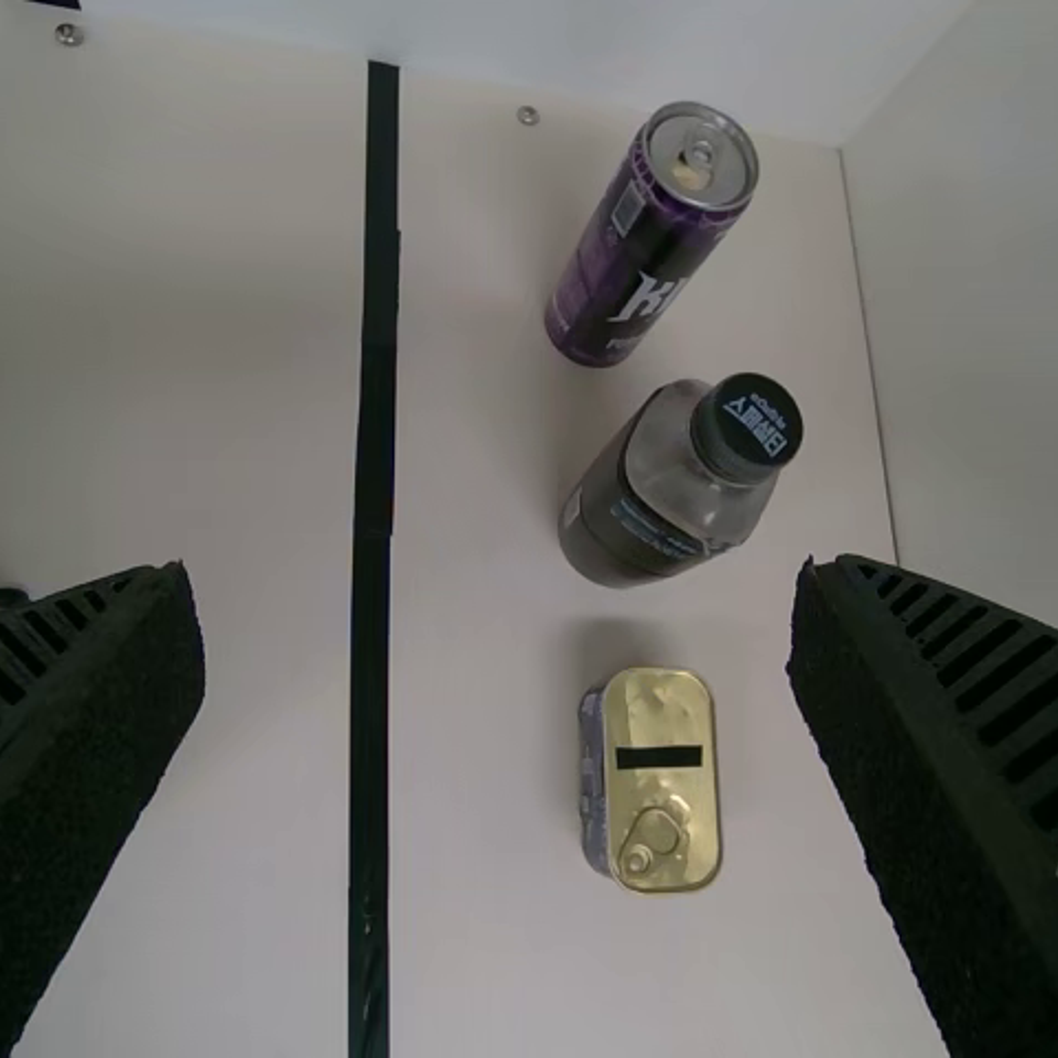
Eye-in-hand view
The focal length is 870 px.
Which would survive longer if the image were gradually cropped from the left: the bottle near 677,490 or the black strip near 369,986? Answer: the bottle
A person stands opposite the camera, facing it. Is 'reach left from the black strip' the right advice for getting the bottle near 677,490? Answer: yes
